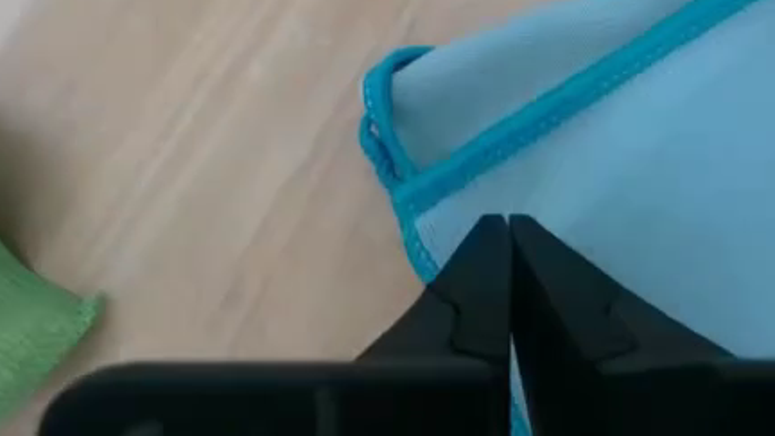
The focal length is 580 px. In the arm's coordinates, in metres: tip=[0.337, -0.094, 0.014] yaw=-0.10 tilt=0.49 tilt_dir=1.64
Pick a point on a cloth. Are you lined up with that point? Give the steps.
Cloth: pixel (743, 117)
Where the gripper would land: (509, 239)
Gap right in the image ≈ 0.050 m
Gap up in the image ≈ 0.026 m
Image right, in the arm's axes = (cos(yaw), sin(yaw)) = (cos(-0.10), sin(-0.10)) = (0.995, -0.100)
Image up, in the arm's axes = (-sin(yaw), cos(yaw)) = (0.100, 0.995)
Move = gap right × image right + gap up × image up = 0.050 × (0.995, -0.100) + 0.026 × (0.100, 0.995) = (0.052, 0.021) m
New position = tip + move = (0.337, -0.094) + (0.052, 0.021) = (0.389, -0.073) m
Length of the move = √(0.052² + 0.021²) = 0.056 m
Lined up (within 0.02 m)? 0.056 ≥ 0.02, so no
